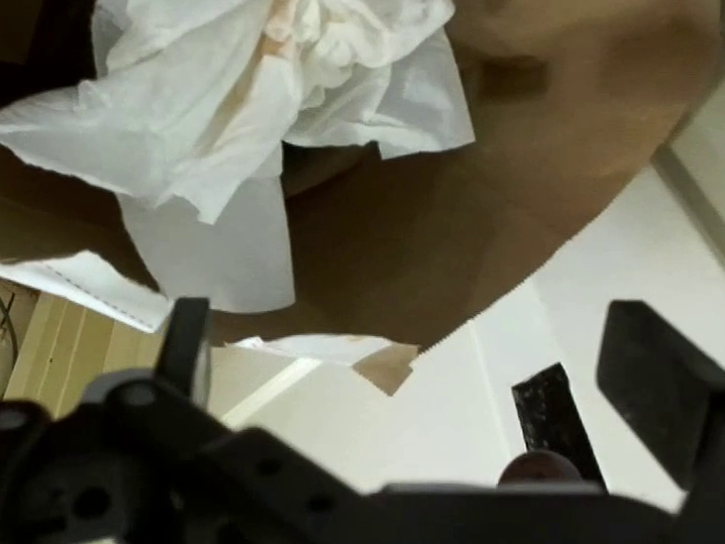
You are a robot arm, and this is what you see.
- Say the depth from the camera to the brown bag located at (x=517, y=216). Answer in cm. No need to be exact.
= 36
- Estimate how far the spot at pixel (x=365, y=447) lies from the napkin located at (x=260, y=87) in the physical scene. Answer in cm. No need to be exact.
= 44
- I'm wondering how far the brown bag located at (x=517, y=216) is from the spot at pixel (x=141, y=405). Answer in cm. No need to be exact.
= 28
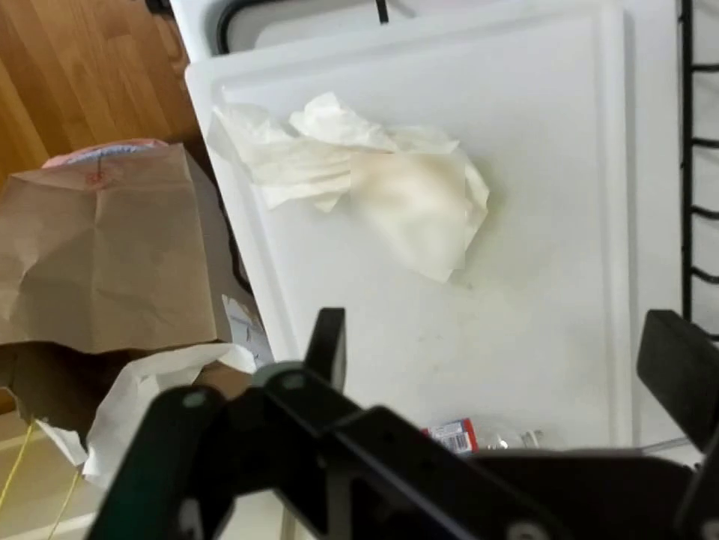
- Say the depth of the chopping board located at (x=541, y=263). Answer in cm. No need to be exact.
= 41
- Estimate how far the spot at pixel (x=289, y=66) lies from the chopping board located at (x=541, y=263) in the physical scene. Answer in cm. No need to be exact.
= 23
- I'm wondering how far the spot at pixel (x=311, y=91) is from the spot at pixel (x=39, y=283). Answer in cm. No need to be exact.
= 34
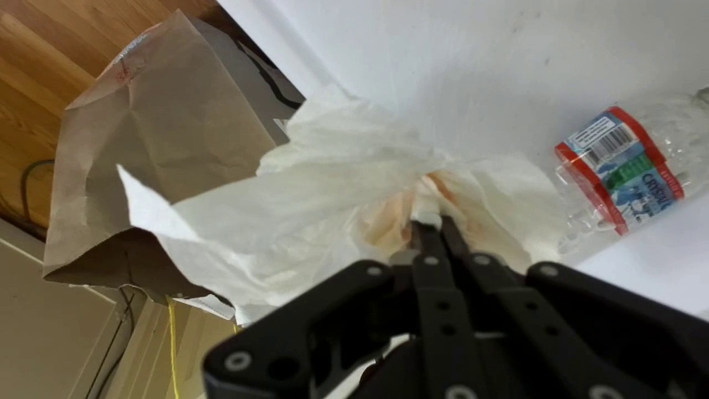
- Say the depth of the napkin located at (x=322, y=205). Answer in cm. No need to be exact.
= 16
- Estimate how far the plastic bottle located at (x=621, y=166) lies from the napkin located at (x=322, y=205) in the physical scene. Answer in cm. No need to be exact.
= 18
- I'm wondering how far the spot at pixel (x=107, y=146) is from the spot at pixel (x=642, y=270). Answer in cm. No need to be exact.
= 51
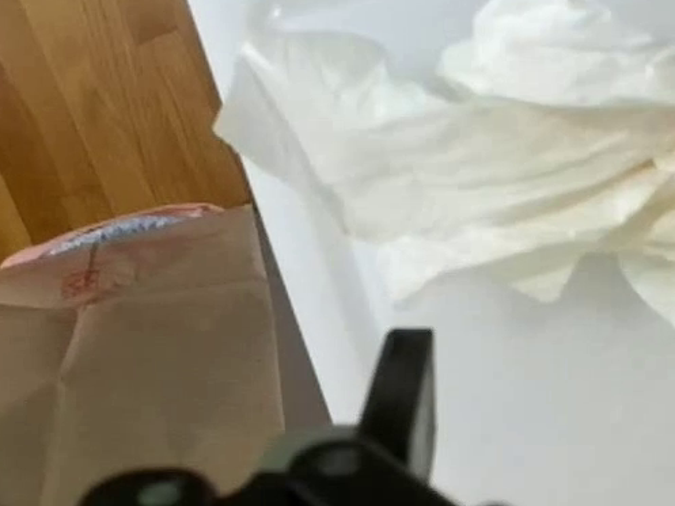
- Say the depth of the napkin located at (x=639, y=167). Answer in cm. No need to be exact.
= 22
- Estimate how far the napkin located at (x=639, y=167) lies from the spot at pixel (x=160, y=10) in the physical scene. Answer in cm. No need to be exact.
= 116
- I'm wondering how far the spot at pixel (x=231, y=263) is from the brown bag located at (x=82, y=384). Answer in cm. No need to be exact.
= 16
